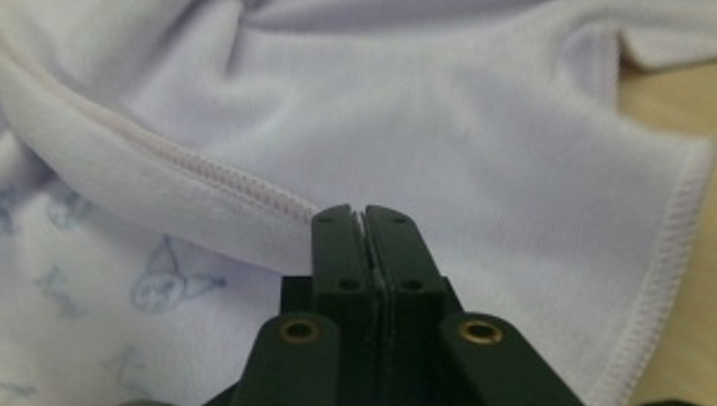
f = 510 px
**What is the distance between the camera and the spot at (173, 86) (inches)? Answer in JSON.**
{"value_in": 7.7}

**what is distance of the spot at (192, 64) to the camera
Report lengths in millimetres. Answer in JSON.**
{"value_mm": 198}

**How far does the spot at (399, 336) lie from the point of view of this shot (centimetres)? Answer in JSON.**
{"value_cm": 7.8}

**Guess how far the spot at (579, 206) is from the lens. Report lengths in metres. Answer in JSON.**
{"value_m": 0.138}

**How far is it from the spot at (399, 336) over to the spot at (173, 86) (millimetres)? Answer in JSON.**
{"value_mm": 155}

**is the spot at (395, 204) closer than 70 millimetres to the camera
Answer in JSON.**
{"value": false}

